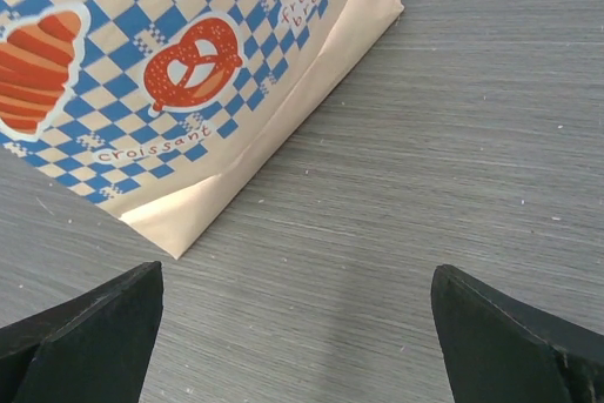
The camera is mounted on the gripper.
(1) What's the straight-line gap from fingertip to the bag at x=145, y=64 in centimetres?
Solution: 13.4 cm
